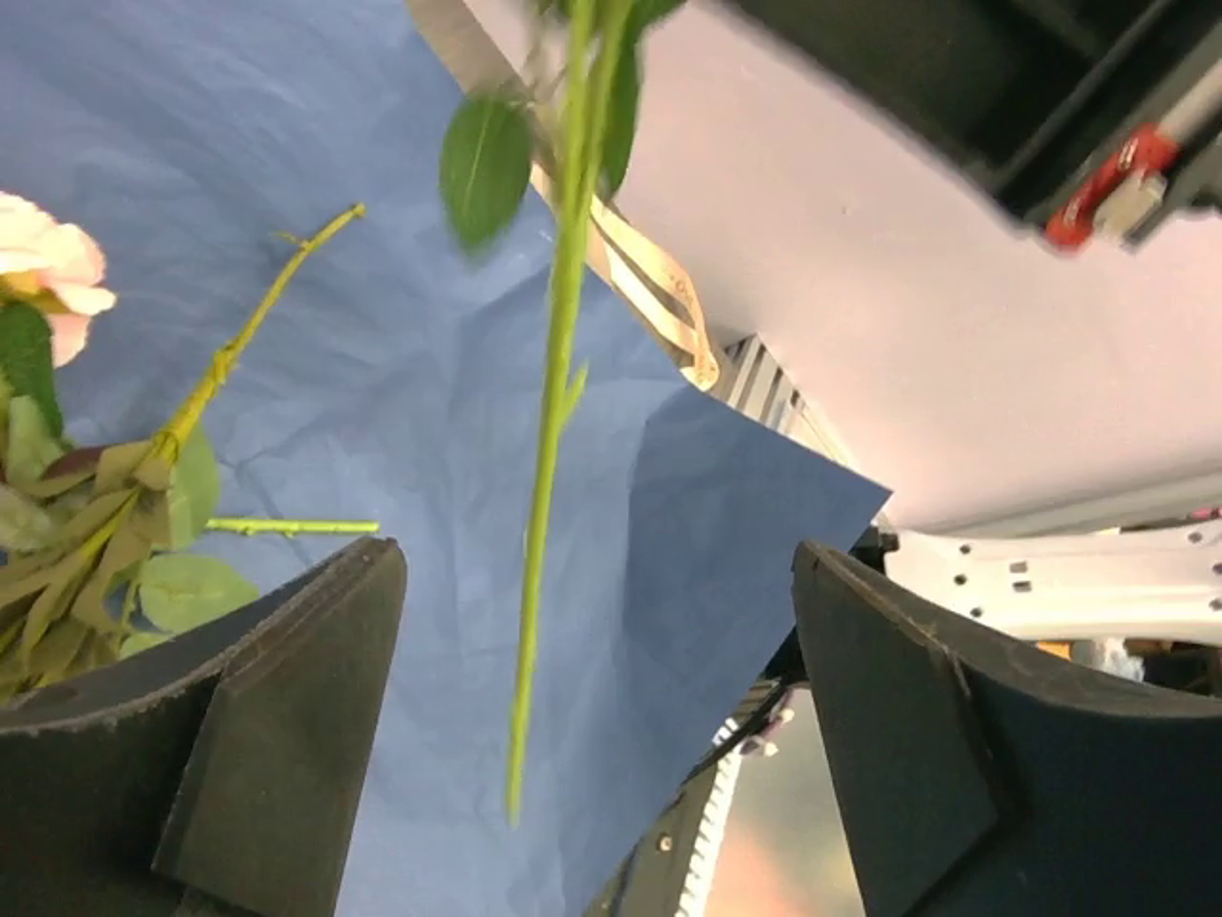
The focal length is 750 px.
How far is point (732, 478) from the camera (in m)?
0.450
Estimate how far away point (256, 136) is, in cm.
37.8
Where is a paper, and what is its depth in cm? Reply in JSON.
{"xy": [193, 132], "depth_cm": 35.4}
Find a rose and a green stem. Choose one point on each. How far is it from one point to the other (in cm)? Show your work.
Rose: pixel (48, 256), depth ≈ 25.4 cm
Green stem: pixel (587, 94), depth ≈ 14.1 cm
Difference across the image ≈ 18.8 cm
Depth difference = 25.4 - 14.1 = 11.3 cm
Distance = √(difference across the image² + depth difference²) = √(18.8² + 11.3²) = 21.9 cm
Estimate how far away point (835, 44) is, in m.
0.121
